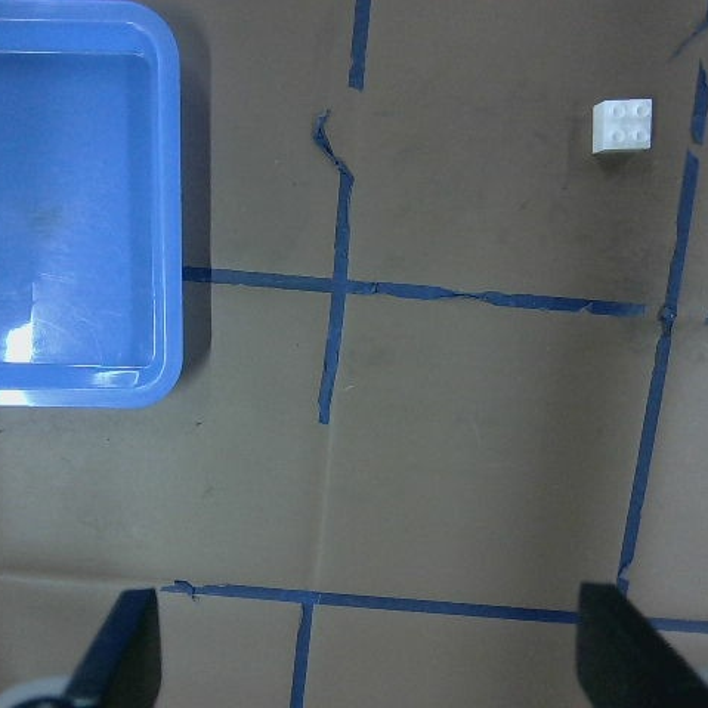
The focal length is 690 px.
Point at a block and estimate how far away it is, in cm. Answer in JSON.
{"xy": [621, 120], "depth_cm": 45.0}
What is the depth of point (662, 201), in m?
0.477
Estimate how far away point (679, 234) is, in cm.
48.1
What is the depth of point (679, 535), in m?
0.516
